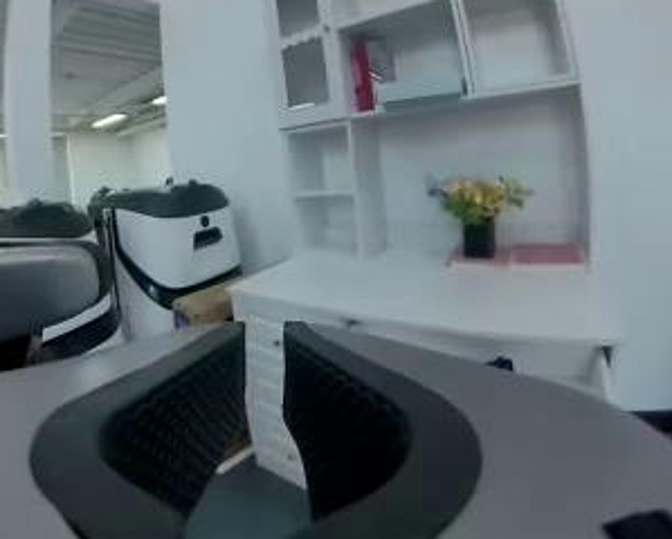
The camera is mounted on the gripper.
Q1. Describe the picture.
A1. A gripper's-eye view of a room with a white desk and shelving unit, a vase of flowers, and bulky black-and-white machines to the left.

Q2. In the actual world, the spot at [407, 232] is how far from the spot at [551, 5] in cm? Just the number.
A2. 92.4

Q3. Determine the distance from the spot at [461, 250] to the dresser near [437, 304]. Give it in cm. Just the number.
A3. 40.0

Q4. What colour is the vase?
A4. Black

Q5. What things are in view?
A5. Desk, shelves, flowers, vase, red binder, drawers, machines, gripper fingers

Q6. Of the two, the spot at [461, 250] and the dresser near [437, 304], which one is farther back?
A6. spot at [461, 250]

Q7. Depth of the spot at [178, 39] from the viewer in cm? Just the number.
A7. 161.3

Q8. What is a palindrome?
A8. A palindrome is a word or phrase that reads the same forwards and backwards.

